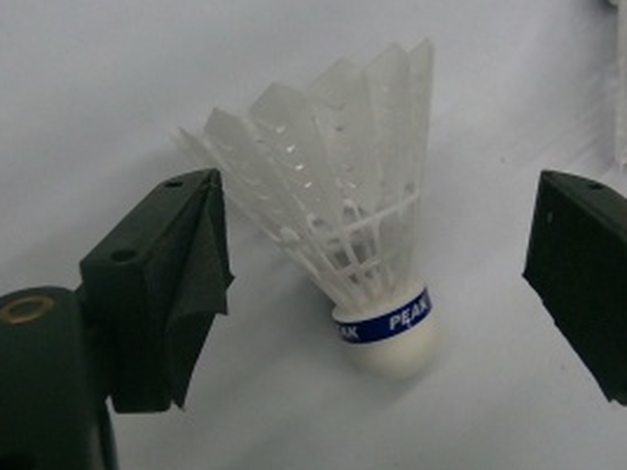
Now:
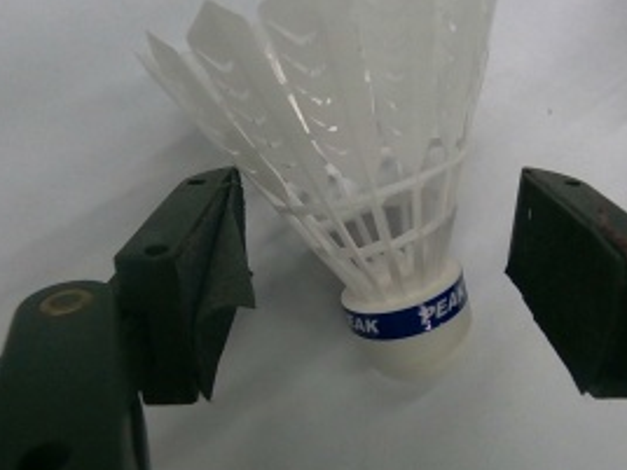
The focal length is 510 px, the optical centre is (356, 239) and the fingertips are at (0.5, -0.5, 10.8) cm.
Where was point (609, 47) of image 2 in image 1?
[548, 108]
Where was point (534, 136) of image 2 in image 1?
[491, 180]
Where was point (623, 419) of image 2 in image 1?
[585, 414]
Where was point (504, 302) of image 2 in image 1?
[468, 315]
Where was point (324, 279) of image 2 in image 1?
[315, 300]
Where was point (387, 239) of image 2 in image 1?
[357, 264]
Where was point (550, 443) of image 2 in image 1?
[520, 434]
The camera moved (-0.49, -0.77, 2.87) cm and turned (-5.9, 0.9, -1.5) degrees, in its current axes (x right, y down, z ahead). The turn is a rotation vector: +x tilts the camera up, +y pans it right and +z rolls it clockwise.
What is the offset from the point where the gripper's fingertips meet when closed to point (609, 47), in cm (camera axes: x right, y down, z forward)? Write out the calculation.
Match in image 1: (548, 108)
Lens distortion: small
Corrected for the turn = (548, 108) rotated by (5.9, -0.9, 1.5) degrees = (549, 56)
Disparity in x = 549 - 609 = -60 px
Pixels from centre = 549 - 356 = 193 px
Depth = (focal length * move right - pixels from centre * move ahead) / disparity = (510 * (-0.49) - 193 * 2.87) / (-60) = (-249.9 - 553.91) / (-60) = -803.81 / (-60) = 13.4 cm
Right of the camera = (x - centre x) * depth / focal length = (609 - 356) * 13.4 / 510 = 6.6 cm
Down from the camera = (y - centre y) * depth / focal length = (47 - 239) * 13.4 / 510 = -5.0 cm
From the fingertips = (right, down, depth) - fingertips = (6.6, -5.0, 13.4) - (0.5, -0.5, 10.8) = (6.1, -4.5, 2.6) cm
Between the fingers? no
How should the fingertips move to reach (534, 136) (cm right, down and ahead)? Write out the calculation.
Match in image 1: (491, 180)
Lens distortion: small
Corrected for the turn = (491, 180) rotated by (5.9, -0.9, 1.5) degrees = (487, 130)
Disparity in x = 487 - 534 = -47 px
Pixels from centre = 487 - 356 = 131 px
Depth = (focal length * move right - pixels from centre * move ahead) / disparity = (510 * (-0.49) - 131 * 2.87) / (-47) = (-249.9 - 375.97) / (-47) = -625.87 / (-47) = 13.3 cm
Right of the camera = (x - centre x) * depth / focal length = (534 - 356) * 13.3 / 510 = 4.6 cm
Down from the camera = (y - centre y) * depth / focal length = (136 - 239) * 13.3 / 510 = -2.7 cm
From the fingertips = (right, down, depth) - fingertips = (4.6, -2.7, 13.3) - (0.5, -0.5, 10.8) = (4.1, -2.2, 2.5) cm
Between the fingers? no
